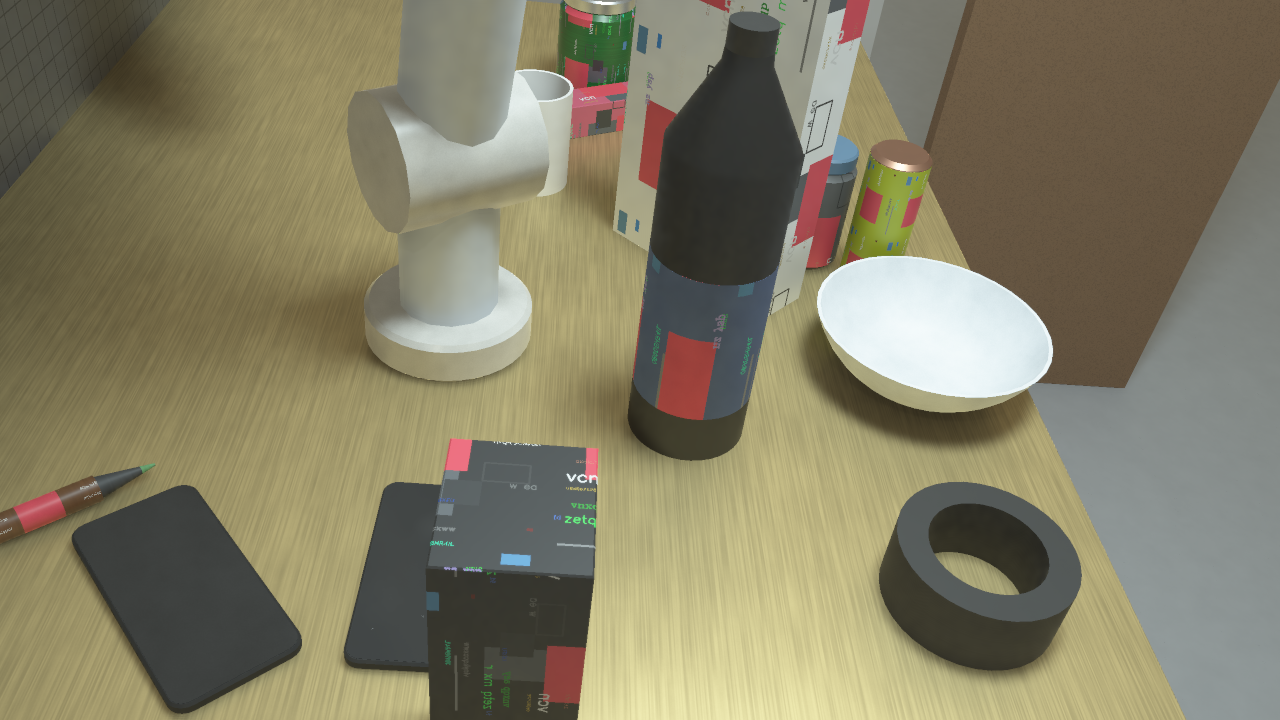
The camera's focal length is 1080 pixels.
**Would you mind estimating how wide the bottle at (715, 250) is?**
3.3 inches

**Between the bottle at (715, 250) and the box at (511, 581), how far is it?**
12.0 inches

**From this photo, how wide is the can?**
2.0 inches

**Which is more close to camera, the bowl or the bottle at (715, 250)?**
The bottle

**Please, the length of the can?**
4.0 inches

